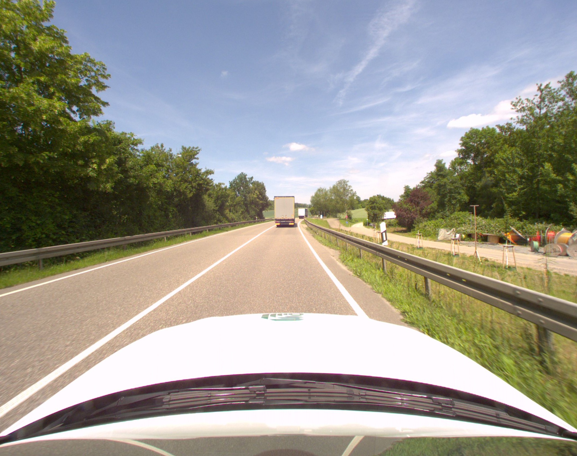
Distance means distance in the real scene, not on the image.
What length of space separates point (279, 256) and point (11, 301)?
6964 mm

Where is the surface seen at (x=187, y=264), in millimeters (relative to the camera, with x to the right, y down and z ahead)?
(-3290, 1164, 8314)

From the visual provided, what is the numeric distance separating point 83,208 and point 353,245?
46.9ft

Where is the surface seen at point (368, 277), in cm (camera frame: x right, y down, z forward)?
(179, 112, 607)

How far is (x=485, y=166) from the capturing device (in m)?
50.8

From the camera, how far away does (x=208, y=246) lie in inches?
537

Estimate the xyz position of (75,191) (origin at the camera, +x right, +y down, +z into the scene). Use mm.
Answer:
(-9972, -1674, 11629)

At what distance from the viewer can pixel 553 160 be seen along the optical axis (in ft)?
107

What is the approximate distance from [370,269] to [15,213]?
12.5 m

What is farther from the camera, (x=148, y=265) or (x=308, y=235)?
(x=308, y=235)

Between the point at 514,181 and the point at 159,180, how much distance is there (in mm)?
43615

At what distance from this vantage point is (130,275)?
22.6 feet

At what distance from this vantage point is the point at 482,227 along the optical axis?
39406 mm

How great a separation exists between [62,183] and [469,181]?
229ft

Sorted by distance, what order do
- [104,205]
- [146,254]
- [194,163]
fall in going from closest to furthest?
[146,254], [104,205], [194,163]

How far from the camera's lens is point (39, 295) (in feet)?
16.8

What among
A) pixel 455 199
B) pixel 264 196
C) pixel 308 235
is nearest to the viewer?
pixel 308 235

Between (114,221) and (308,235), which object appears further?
(308,235)

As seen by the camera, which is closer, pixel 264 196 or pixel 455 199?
pixel 455 199

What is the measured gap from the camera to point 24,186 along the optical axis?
9769mm

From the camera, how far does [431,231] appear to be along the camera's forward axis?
46230 mm

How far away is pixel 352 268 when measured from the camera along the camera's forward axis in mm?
7066

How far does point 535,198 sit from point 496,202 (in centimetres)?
502
